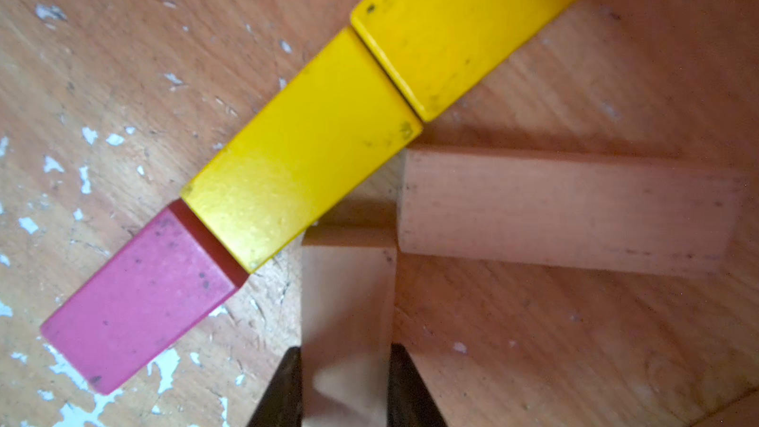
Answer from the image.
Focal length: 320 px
Q1. Would the magenta block near (136, 304) remain out of reach after the fingertips travel 3 cm straight toward it? Format: JSON
A1. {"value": true}

Q2. Is the plain wood block near (347, 294) on the right-hand or left-hand side of the magenta block near (136, 304) in this picture? Format: JSON
A2. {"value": "right"}

